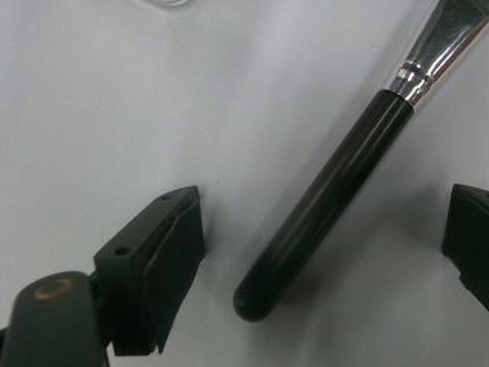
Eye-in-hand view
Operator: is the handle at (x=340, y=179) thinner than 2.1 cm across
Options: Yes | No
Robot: Yes
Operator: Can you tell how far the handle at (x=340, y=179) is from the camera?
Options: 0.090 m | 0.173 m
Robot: 0.090 m
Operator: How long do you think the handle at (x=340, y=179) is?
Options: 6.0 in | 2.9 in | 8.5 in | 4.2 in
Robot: 2.9 in
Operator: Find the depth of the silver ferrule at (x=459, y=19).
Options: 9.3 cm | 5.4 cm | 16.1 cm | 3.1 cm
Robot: 9.3 cm
